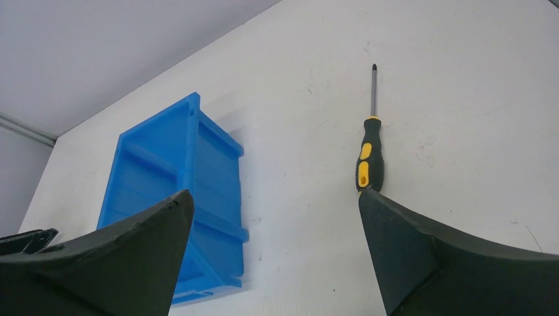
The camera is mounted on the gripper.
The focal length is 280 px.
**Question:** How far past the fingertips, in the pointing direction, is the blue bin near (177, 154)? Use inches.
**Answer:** 8.8 inches.

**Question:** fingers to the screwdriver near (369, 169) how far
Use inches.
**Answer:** 7.3 inches.

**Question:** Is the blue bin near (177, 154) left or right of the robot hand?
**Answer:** Left.

